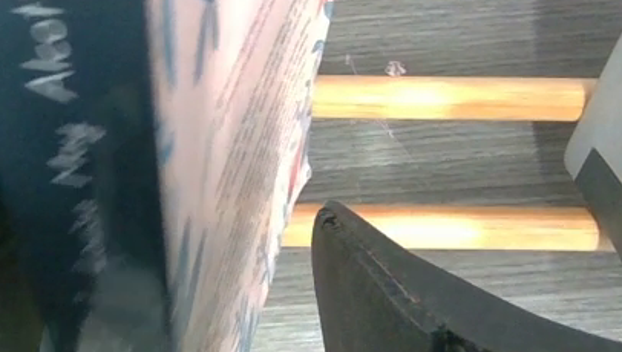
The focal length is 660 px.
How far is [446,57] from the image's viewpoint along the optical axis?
0.922ft

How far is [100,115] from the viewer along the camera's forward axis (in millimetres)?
73

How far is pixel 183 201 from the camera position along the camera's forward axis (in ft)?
0.292

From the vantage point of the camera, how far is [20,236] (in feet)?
0.282

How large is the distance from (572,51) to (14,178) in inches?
10.15

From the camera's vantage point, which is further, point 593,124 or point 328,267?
point 593,124

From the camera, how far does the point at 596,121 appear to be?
243 mm

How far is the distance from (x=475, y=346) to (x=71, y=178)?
1.95 inches

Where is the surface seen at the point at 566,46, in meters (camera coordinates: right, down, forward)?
(0.102, -0.053, 0.288)

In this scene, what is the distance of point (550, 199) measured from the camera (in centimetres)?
28.9

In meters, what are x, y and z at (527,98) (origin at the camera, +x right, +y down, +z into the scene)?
(0.073, -0.027, 0.243)

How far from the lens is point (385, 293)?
98 millimetres

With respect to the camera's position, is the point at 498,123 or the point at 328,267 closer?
the point at 328,267

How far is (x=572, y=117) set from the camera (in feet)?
0.827

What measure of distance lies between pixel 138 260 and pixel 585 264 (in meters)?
0.243

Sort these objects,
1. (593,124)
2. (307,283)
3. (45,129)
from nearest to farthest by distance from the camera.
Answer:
1. (45,129)
2. (593,124)
3. (307,283)

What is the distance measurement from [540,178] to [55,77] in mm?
249

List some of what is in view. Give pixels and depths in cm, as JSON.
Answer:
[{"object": "dark-spined book", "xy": [166, 32], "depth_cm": 7.0}]
